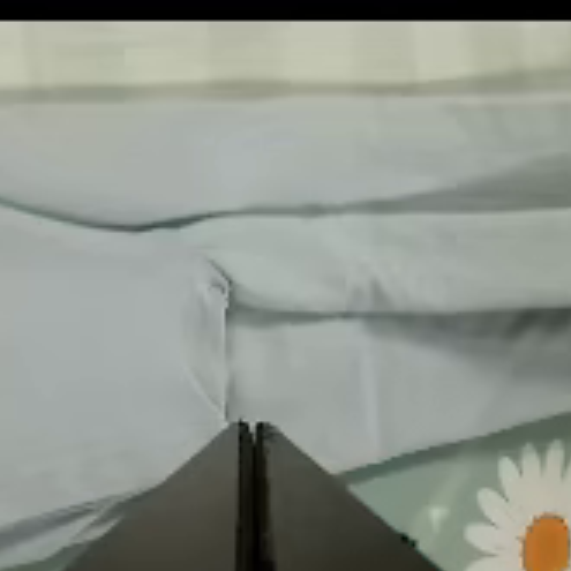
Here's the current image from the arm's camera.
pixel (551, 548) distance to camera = 44.8 centimeters.
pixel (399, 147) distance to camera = 41.4 centimeters.
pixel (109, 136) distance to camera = 33.7 centimeters.
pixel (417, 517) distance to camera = 40.2 centimeters.
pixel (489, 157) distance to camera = 44.6 centimeters.
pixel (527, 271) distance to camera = 45.4 centimeters.
